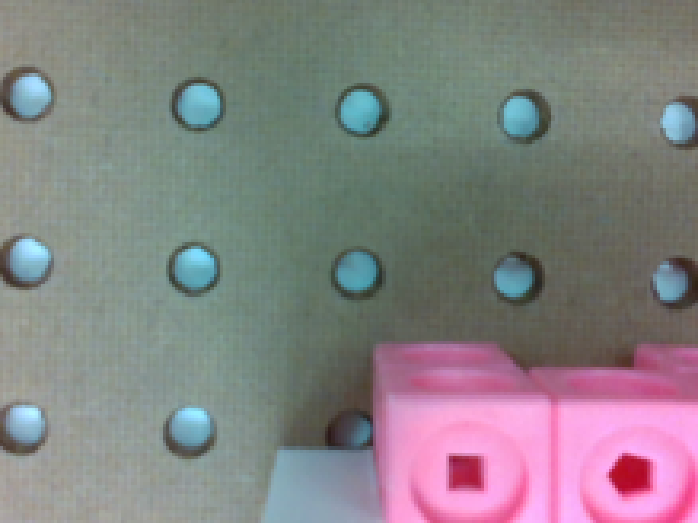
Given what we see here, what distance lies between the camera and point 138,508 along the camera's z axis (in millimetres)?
154

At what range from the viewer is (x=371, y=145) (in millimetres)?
151

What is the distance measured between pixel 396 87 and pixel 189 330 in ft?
0.162

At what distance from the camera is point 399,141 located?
0.497ft

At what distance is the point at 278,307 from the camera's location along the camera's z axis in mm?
152

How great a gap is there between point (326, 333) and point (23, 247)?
4.8 cm

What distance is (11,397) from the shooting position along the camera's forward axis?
0.497 ft

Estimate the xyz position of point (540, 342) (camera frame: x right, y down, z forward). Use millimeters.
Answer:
(30, 13, 155)

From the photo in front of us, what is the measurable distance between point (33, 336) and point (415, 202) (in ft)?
0.204

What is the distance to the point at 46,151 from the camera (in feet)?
0.489

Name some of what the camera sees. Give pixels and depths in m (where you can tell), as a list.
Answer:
- brown pegboard (262,180): 0.151 m
- pink block (629,479)

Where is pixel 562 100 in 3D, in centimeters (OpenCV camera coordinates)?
(3.3, -2.5, 15.2)

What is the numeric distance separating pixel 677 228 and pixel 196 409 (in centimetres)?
8.1

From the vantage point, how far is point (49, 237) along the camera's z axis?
0.150 metres

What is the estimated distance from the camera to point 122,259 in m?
0.151
